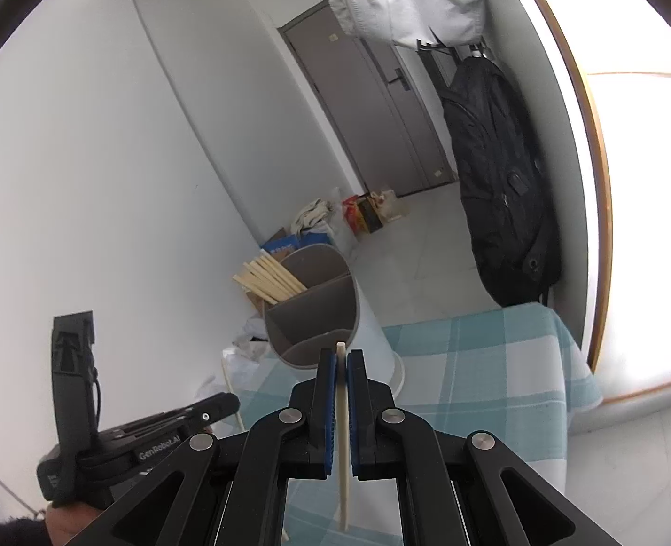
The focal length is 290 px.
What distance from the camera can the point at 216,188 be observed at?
135.4 centimetres

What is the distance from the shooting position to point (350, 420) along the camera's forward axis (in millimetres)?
80

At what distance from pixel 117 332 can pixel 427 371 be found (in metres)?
1.069

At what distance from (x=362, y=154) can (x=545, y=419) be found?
8.634 ft

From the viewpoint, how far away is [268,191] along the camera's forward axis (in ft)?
5.642

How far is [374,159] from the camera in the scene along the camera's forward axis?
249.9 centimetres

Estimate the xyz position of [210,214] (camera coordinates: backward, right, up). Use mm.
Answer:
(-1304, -607, 286)

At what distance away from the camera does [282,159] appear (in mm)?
1874

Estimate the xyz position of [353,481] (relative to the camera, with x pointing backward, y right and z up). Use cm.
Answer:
(-22.9, 1.6, -20.2)

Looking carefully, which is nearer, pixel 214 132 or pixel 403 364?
pixel 403 364

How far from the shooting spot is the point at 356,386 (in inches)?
3.67

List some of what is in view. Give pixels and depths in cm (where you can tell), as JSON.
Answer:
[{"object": "paler chopstick", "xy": [344, 426]}, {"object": "holder", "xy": [371, 332], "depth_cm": 27.7}]

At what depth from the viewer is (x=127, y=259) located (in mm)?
928

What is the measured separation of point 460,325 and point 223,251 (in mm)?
1226

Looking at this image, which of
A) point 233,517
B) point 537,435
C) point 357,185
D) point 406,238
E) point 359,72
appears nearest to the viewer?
point 233,517

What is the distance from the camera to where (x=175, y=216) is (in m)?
1.140

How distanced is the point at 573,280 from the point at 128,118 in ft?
5.321
